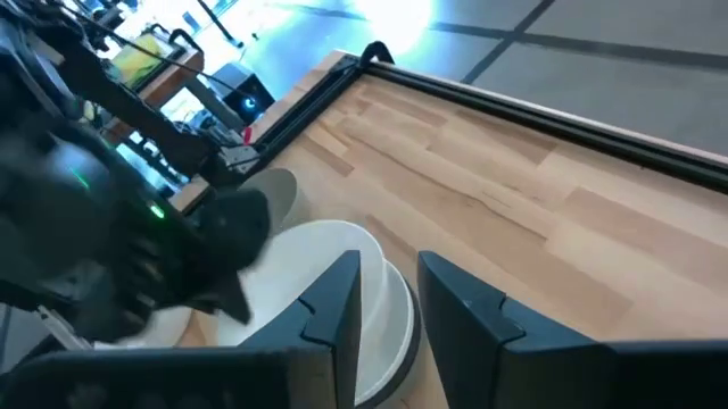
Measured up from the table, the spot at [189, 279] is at 22.7 centimeters.
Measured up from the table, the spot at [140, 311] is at 25.4 centimeters.
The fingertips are 30.9 centimeters off the table.
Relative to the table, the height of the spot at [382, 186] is 0.0 centimeters.
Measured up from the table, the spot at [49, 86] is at 36.9 centimeters.
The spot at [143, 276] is 26.3 centimeters above the table.
